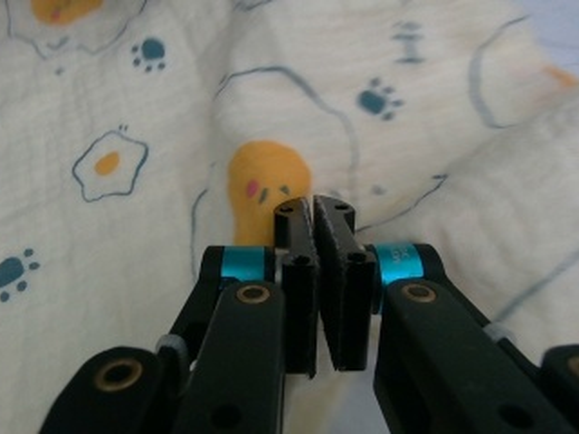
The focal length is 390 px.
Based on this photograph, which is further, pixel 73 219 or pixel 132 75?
pixel 132 75

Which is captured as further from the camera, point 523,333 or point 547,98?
point 547,98

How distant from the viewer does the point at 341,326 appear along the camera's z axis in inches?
3.09

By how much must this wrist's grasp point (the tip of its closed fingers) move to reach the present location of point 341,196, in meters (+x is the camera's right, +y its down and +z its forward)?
(0.014, -0.013, 0.017)

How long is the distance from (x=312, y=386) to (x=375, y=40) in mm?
133

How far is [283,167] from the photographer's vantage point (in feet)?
0.388

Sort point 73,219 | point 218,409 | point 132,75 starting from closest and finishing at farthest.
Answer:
point 218,409
point 73,219
point 132,75

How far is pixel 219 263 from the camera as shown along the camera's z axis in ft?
0.275

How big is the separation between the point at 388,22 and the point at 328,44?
0.090ft

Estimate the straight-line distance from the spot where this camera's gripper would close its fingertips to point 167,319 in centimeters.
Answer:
4.6

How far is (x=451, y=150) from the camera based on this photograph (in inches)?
5.33

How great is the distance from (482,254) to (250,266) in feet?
0.241

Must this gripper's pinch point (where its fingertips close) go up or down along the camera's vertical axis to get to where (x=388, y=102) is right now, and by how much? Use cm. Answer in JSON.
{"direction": "up", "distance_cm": 4.9}

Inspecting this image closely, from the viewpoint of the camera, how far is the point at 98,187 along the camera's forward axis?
0.136m

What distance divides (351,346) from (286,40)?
131 mm

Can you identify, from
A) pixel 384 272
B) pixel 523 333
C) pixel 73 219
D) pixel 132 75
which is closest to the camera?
pixel 384 272

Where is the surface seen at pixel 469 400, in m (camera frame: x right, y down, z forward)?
(0.022, 0.023, 0.050)

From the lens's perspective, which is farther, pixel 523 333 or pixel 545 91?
pixel 545 91

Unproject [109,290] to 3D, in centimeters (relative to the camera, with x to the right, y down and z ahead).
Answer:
(-5.6, 2.3, 11.9)

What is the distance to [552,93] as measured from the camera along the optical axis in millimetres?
144

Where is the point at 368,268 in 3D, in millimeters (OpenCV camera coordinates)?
(15, 10, 77)

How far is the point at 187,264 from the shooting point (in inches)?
4.78

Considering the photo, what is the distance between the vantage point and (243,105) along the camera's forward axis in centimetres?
14.7

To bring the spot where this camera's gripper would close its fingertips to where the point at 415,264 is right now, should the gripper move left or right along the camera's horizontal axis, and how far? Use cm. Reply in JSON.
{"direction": "right", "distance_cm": 2.3}

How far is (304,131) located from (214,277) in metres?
0.078

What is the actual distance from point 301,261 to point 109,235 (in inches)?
3.10

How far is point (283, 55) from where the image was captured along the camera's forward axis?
6.26 inches
